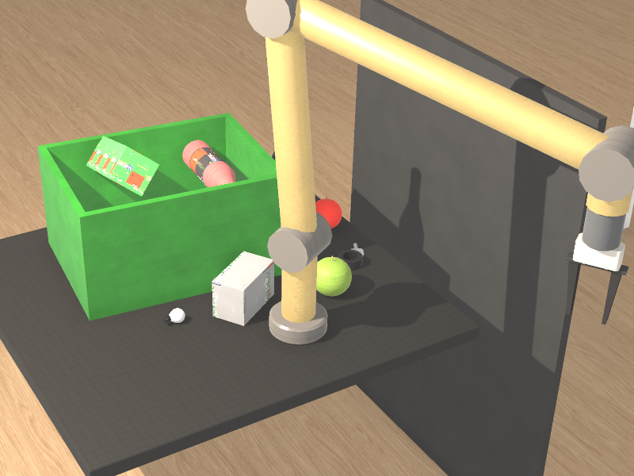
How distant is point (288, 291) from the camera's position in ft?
6.424

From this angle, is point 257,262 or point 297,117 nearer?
point 297,117

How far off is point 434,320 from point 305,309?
25.8 cm

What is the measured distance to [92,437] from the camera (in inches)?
69.40

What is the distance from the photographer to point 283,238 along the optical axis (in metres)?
1.890

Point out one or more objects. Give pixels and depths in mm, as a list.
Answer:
- box (242,288): 1997 mm

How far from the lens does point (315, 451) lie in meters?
2.766

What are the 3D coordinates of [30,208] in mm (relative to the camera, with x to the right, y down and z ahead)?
(-975, -101, 3762)

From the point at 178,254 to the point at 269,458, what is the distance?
0.871 m

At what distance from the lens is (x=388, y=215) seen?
2631 millimetres

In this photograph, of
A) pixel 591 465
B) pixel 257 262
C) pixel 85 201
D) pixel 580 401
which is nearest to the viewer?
pixel 257 262

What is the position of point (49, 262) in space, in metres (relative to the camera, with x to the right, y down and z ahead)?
(-0.532, 0.048, 2.199)

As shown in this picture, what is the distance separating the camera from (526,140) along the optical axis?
1.598m

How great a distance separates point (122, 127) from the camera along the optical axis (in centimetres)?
432.0

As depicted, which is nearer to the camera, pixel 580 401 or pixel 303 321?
pixel 303 321

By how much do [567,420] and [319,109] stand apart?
201.3 centimetres

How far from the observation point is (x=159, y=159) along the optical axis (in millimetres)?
2267

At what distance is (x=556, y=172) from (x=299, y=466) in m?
1.057
